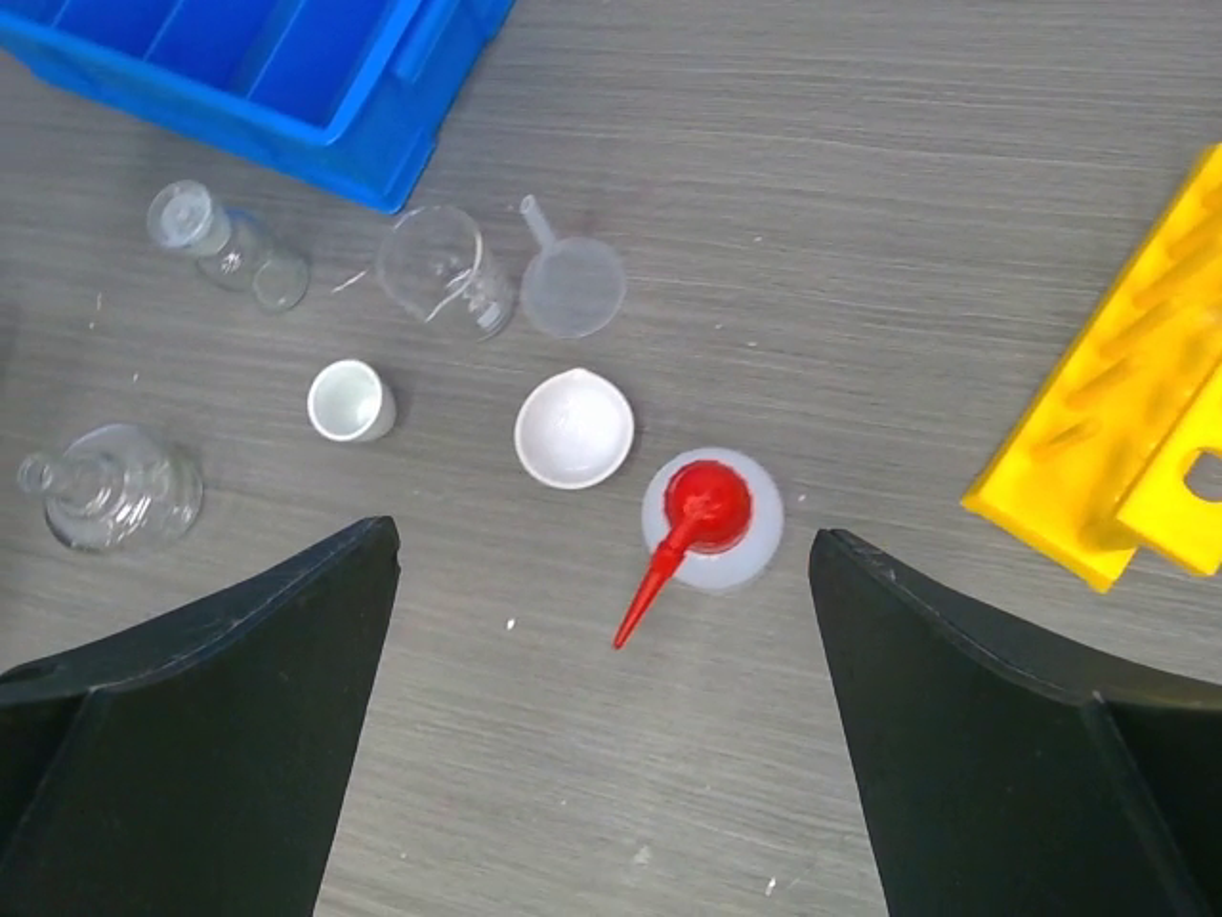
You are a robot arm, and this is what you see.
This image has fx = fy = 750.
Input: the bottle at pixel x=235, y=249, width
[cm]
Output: About 4.4 centimetres.
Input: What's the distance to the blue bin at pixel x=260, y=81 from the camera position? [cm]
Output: About 44.6 centimetres.
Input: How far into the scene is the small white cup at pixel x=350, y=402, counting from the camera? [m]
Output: About 0.436 metres.
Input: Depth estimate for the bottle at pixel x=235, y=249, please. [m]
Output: About 0.421 metres.
